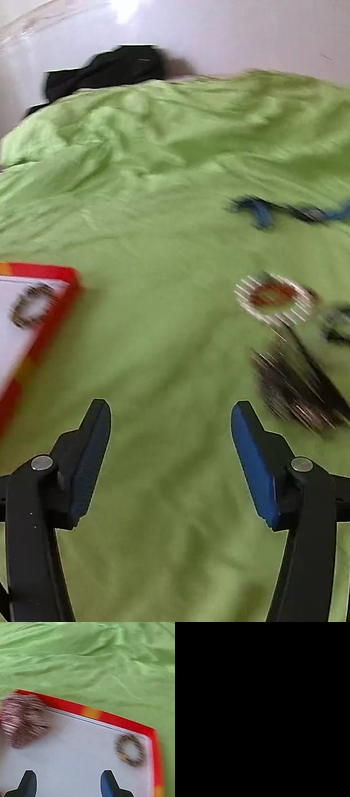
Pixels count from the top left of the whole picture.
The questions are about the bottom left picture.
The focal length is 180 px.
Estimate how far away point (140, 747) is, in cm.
30.1
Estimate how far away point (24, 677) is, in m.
0.370
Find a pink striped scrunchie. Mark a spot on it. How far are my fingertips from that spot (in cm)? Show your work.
Where the fingertips would meet: at (68, 775), depth ≈ 13.1 cm
Pink striped scrunchie: at (24, 723), depth ≈ 26.2 cm
Forward = object depth - fingertip depth = 26.2 - 13.1 = 13.1 cm
Right of the fingertips ≈ -6.6 cm
Down from the fingertips ≈ -4.2 cm
Distance = √(forward² + right² + down²) = √(13.1² + (-6.6)² + (-4.2)²) = 15.3 cm
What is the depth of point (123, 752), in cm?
28.9
